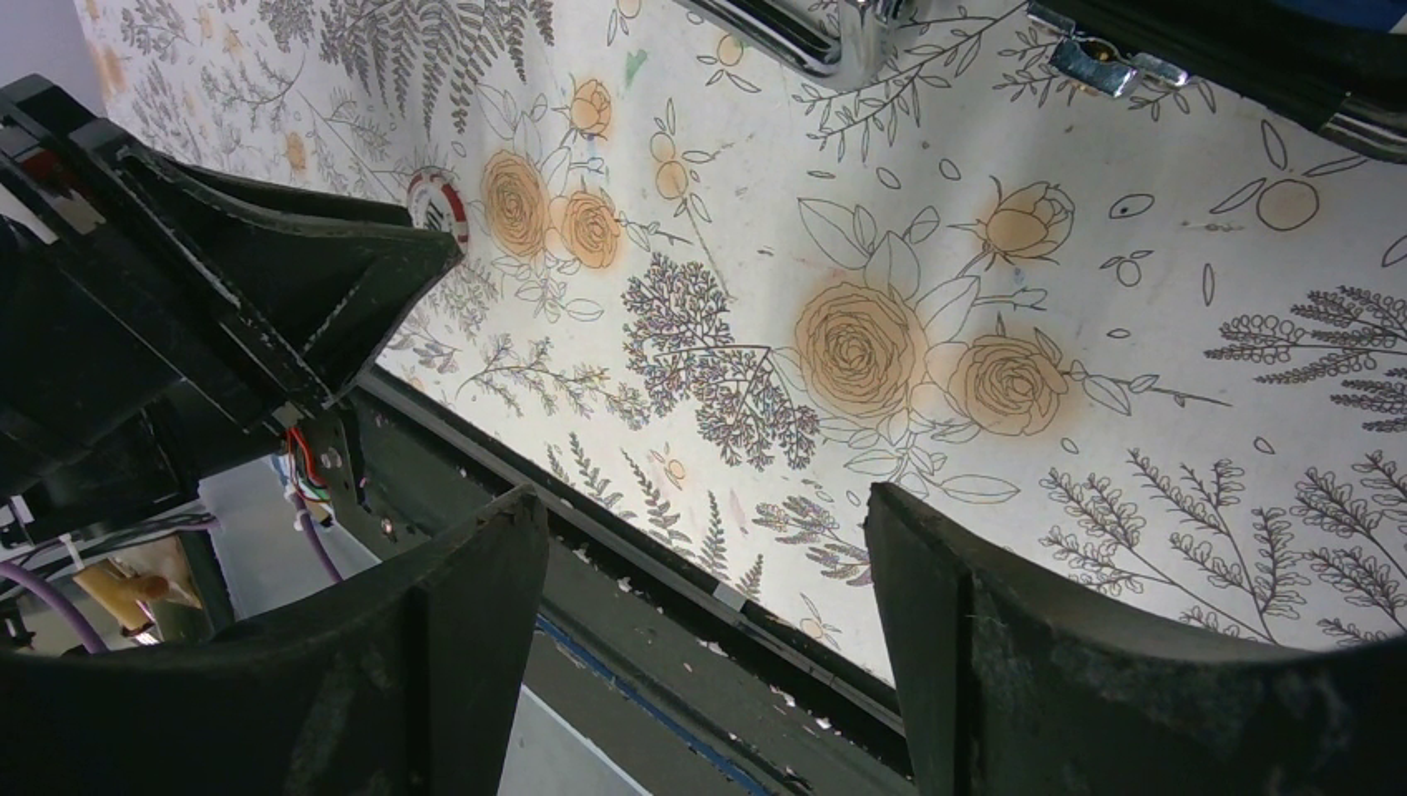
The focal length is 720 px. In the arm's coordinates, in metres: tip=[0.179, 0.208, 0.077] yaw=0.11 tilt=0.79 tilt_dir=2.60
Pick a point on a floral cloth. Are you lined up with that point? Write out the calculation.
Floral cloth: pixel (999, 291)
Where the gripper would land, going straight down: (872, 386)
Gap right in the picture ≈ 0.030 m
Gap up in the picture ≈ 0.032 m
Picture right, in the arm's axes = (cos(yaw), sin(yaw)) = (cos(0.11), sin(0.11)) = (0.994, 0.110)
Picture up, in the arm's axes = (-sin(yaw), cos(yaw)) = (-0.110, 0.994)
Move = gap right · picture right + gap up · picture up = 0.030 · (0.994, 0.110) + 0.032 · (-0.110, 0.994) = (0.026, 0.035) m
New position = tip + move = (0.179, 0.208) + (0.026, 0.035) = (0.205, 0.243) m
Length of the move = √(0.026² + 0.035²) = 0.044 m
Lined up (within 0.02 m)? 0.044 ≥ 0.02, so no
